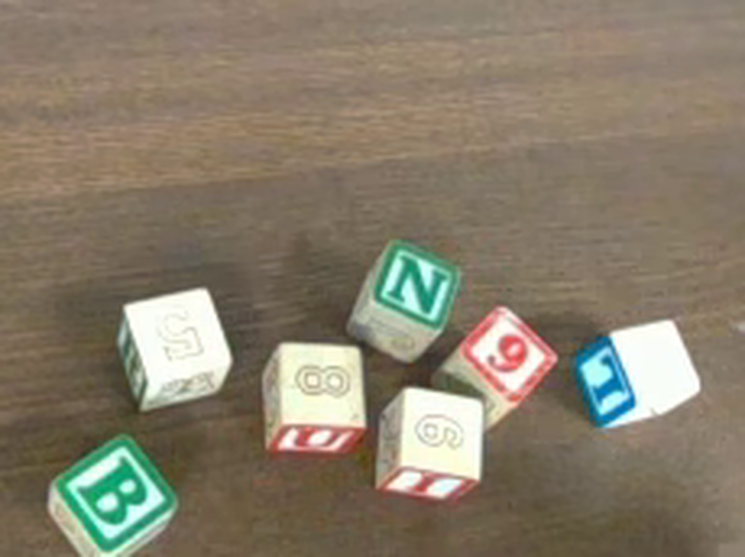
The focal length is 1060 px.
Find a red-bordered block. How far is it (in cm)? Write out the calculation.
Location: (510, 354)
Endpoints: (477, 325), (537, 384)
Apparent size = sqrt((537 - 477)^2 + (384 - 325)^2) = 84 px
Actual size ≈ 3.1 cm
Distance = focal length * actual size / apparent size = 1060 * 3.1 / 84 = 39.1 cm
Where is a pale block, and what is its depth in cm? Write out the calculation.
Location: (170, 348)
Endpoints: (123, 364), (222, 331)
Apparent size = sqrt((222 - 123)^2 + (364 - 331)^2) = 104 px
Actual size ≈ 3.6 cm
Distance = focal length * actual size / apparent size = 1060 * 3.6 / 104 = 36.7 cm
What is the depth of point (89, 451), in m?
0.369
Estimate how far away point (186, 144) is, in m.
0.427
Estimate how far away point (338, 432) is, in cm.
37.1
